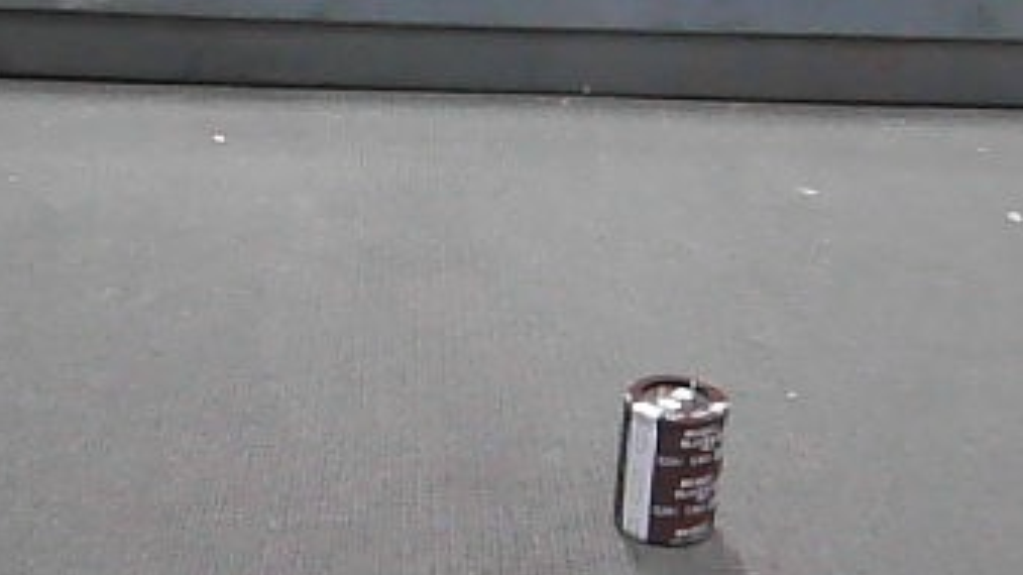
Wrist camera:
Edge to edge, how wide is the cylindrical capacitor?
Roughly 29 mm
Camera-to-cylindrical capacitor range?
Roughly 427 mm
In the real world, how long is the cylindrical capacitor?
Roughly 51 mm
